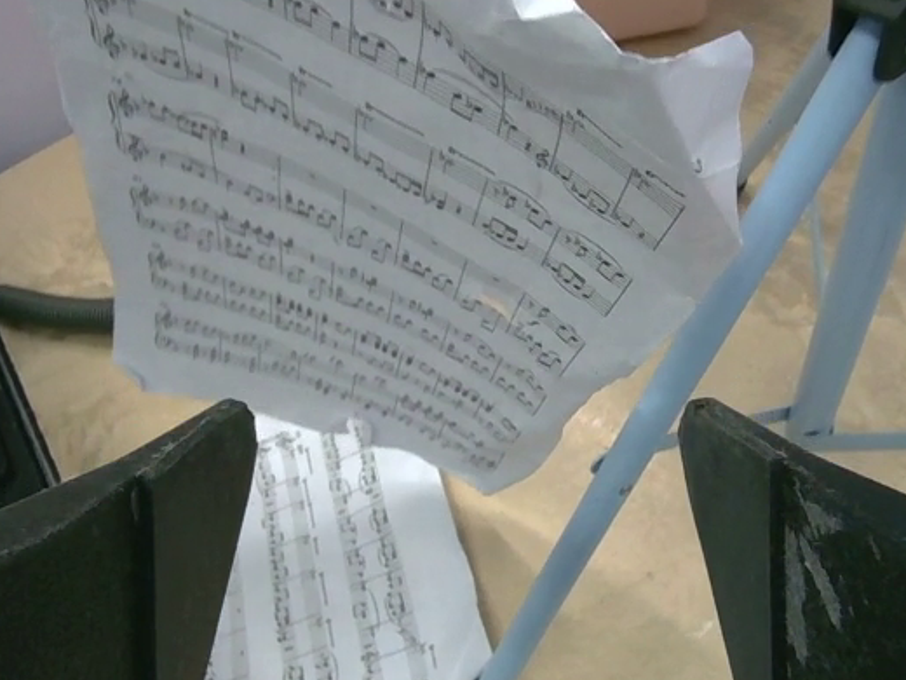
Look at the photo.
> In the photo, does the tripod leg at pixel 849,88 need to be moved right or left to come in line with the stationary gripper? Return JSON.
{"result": "left"}
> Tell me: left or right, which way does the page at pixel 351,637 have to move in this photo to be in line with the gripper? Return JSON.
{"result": "right"}
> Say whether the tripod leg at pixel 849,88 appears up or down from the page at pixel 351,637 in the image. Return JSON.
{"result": "up"}
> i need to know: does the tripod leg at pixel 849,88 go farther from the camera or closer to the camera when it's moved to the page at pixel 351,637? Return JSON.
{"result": "farther"}
